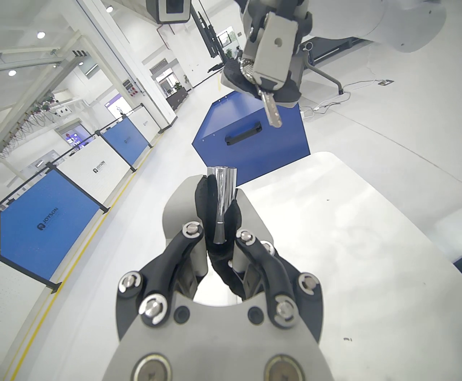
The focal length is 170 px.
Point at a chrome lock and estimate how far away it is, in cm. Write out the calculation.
Location: (223, 195)
Edge pixels: (222, 166), (222, 243)
Size in the image = 243 - 166 = 77 px
True size: about 4.9 cm
Distance from the camera = focal length * true size / size in the image = 170 * 4.9 / 77 = 10.8 cm
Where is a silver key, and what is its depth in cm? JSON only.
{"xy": [271, 109], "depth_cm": 10.0}
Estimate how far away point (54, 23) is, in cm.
341.0
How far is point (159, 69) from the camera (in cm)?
585.1
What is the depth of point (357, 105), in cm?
174.7
